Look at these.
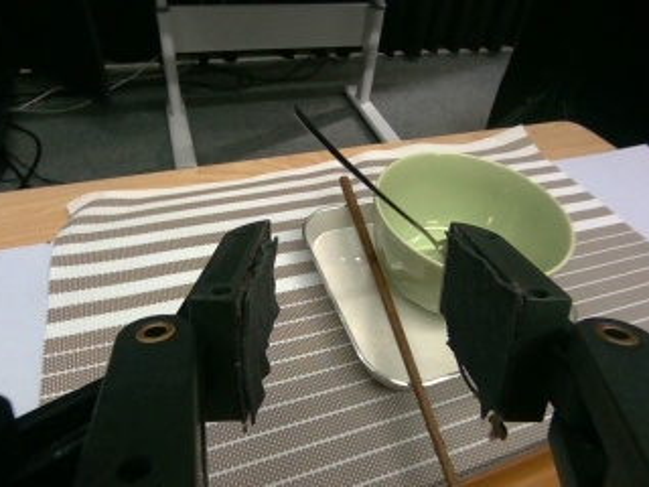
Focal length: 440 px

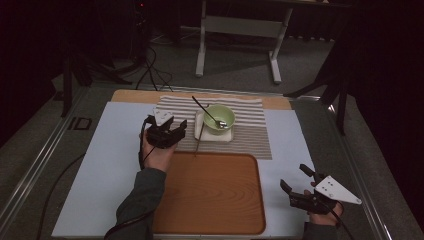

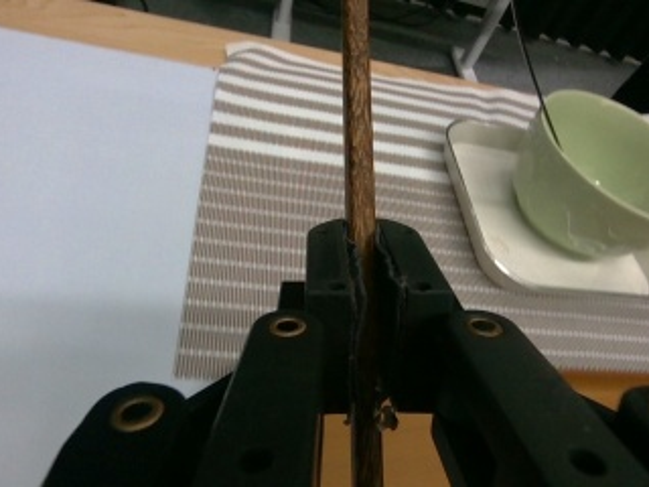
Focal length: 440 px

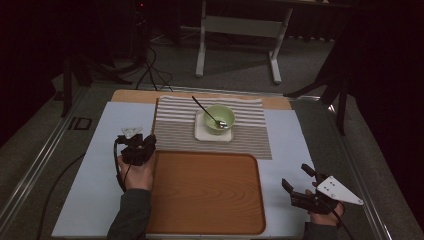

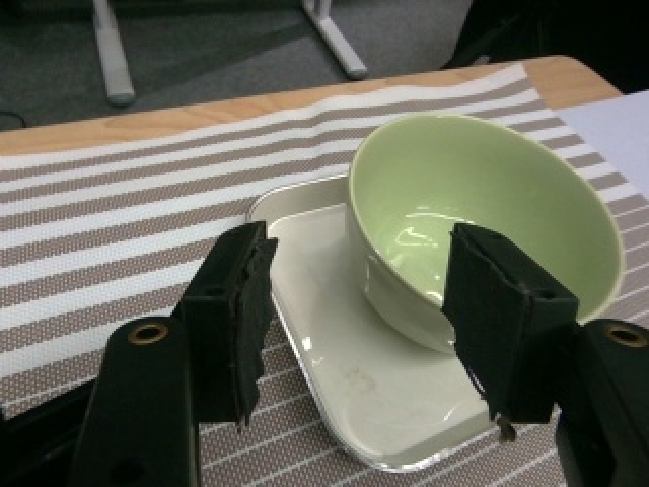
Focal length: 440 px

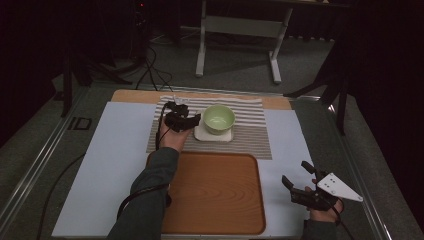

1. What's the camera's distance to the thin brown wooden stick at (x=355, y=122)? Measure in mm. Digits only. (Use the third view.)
105
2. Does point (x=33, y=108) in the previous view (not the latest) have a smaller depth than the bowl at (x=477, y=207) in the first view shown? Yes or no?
no
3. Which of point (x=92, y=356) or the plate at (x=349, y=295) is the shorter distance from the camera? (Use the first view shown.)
point (x=92, y=356)
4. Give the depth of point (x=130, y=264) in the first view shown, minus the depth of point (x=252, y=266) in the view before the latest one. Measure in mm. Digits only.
208
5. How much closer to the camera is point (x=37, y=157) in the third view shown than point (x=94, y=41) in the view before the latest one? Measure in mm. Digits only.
1135
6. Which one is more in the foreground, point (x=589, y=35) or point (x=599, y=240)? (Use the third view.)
point (x=599, y=240)
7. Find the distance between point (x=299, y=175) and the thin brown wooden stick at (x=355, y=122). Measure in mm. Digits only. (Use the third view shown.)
181
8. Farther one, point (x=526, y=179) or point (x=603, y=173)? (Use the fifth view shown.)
point (x=603, y=173)
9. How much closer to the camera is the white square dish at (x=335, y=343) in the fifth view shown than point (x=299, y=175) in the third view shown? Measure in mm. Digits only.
75
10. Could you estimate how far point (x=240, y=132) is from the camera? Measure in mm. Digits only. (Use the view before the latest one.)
301
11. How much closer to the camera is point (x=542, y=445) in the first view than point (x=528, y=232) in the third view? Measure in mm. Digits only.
82
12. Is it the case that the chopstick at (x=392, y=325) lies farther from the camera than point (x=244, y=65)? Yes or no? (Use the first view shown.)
no
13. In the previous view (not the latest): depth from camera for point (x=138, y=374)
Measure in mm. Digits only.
64
